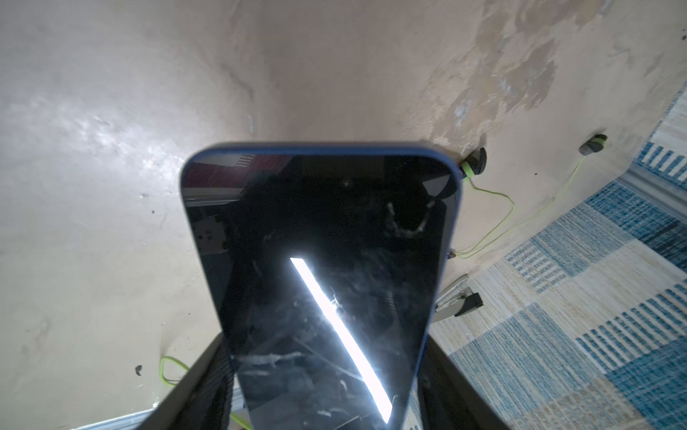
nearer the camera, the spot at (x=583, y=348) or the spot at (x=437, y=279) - The spot at (x=437, y=279)
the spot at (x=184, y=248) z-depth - 0.143 m
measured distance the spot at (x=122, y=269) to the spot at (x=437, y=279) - 0.164 m
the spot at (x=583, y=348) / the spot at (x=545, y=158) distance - 0.445 m
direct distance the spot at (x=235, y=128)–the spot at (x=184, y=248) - 0.080 m
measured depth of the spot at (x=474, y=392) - 0.066 m
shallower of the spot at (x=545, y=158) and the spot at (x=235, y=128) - The spot at (x=235, y=128)
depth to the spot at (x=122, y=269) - 0.136 m
